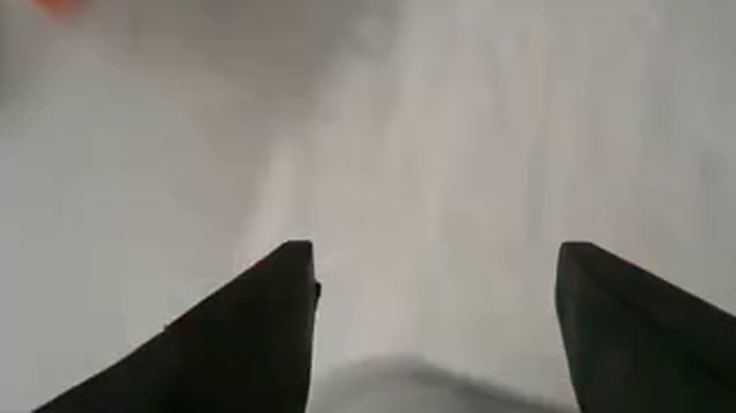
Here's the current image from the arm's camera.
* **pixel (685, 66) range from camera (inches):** 11.6
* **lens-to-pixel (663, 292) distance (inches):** 3.4
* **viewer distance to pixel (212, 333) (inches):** 3.0
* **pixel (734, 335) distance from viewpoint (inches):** 3.0
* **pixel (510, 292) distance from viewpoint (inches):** 11.1
